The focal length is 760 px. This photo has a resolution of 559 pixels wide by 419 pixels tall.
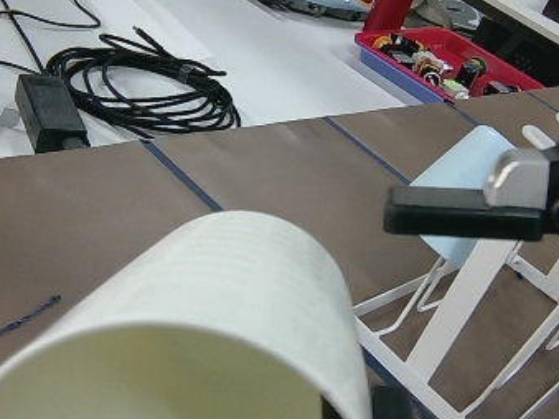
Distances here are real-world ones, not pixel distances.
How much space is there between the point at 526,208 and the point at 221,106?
768 mm

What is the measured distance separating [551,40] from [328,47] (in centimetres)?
92.8

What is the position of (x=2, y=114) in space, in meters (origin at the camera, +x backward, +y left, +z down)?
(-0.751, 0.268, -0.092)

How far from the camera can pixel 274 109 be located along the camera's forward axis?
0.989 meters

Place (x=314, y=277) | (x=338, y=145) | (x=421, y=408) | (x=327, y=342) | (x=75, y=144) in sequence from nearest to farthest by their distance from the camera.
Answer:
(x=327, y=342) → (x=314, y=277) → (x=421, y=408) → (x=75, y=144) → (x=338, y=145)

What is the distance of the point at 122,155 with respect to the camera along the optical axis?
63.9 cm

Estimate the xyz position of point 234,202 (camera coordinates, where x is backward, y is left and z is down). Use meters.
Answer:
(-0.637, 0.037, -0.006)

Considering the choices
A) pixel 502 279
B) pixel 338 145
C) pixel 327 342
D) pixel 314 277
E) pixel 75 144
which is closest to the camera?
pixel 327 342

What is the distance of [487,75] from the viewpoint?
4.366 ft

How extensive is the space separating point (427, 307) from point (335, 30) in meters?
0.844

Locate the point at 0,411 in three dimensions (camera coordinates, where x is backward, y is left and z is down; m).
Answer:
(-0.146, 0.051, 0.037)

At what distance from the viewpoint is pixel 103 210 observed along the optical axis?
22.45 inches

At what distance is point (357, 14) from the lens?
1368mm

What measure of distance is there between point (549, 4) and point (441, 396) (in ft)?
5.855

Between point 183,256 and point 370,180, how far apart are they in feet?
1.986

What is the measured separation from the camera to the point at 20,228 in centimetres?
52.5

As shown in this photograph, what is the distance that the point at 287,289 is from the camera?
150 millimetres

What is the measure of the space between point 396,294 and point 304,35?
0.753 meters

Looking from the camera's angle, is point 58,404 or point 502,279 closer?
point 58,404

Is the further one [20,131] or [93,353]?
[20,131]

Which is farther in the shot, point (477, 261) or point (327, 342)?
point (477, 261)

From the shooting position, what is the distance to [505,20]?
6.685 ft

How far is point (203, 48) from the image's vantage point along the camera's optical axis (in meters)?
1.064
